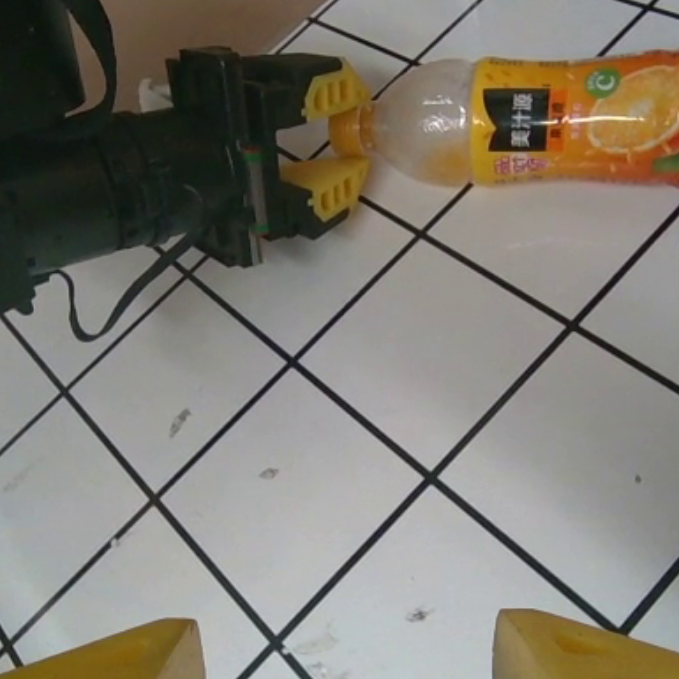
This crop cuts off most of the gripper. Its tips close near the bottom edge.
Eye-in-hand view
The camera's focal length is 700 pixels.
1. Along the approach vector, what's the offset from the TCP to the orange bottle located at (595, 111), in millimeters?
273 mm.
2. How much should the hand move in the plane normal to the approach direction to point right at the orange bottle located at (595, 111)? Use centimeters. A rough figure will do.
12 cm right, then 5 cm up.
